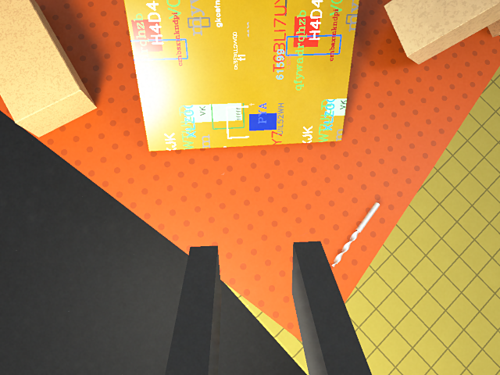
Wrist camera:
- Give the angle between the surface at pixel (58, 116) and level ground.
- Approximately 90 deg.
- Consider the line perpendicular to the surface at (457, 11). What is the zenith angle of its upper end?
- Approximately 45 deg.
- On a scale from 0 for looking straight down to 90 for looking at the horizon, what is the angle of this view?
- Approximately 11 deg.
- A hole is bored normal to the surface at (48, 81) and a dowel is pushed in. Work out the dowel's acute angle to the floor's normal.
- Approximately 0 deg.
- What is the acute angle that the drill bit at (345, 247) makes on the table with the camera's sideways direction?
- Approximately 52 deg.
